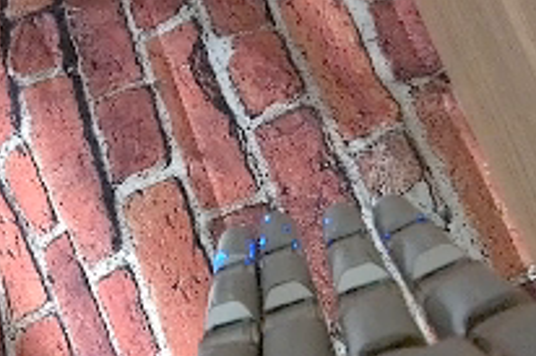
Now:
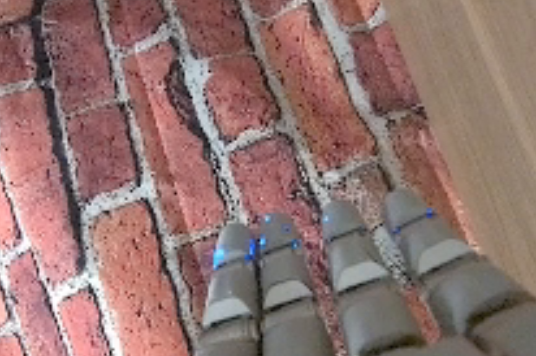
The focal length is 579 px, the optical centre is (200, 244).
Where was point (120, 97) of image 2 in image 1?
[146, 79]
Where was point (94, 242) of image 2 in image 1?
[128, 221]
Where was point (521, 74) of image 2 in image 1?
out of view
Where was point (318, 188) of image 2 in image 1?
[345, 157]
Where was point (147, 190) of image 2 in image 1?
[176, 168]
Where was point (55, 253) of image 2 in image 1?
[91, 233]
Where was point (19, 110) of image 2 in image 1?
[49, 97]
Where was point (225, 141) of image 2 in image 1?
[251, 116]
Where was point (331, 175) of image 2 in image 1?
[357, 144]
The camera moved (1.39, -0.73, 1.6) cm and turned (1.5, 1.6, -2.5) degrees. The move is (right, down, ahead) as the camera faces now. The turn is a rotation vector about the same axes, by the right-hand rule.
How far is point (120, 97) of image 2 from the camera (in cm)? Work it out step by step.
In image 1: (146, 79)
Lens distortion: small, but non-square pixels can throw off triangulation
Estimated depth ≈ 55.6 cm
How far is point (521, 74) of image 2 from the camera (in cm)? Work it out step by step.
In image 1: out of view, so can't triangulate
Estimated depth ≈ 30.5 cm
